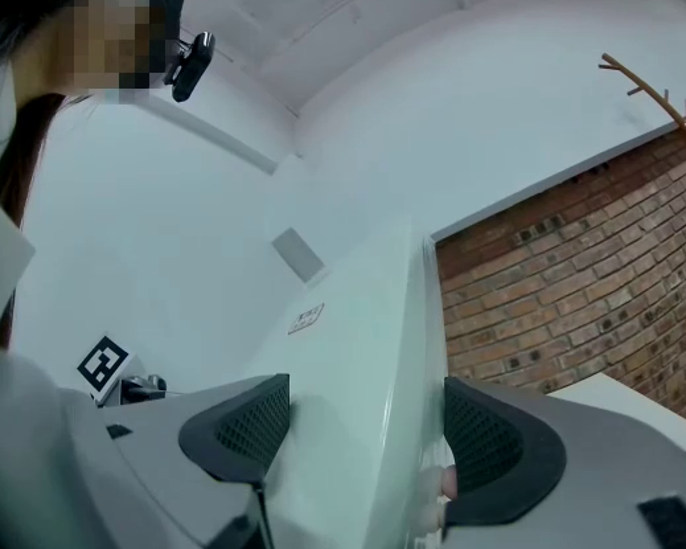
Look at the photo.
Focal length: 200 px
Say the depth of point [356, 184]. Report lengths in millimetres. 900
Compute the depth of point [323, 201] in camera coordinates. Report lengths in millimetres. 1019
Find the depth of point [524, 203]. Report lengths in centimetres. 55.3
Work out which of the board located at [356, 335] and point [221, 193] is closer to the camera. board located at [356, 335]
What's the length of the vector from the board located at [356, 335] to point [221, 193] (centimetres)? 92.0
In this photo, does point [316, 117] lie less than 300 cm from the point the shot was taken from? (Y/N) Y
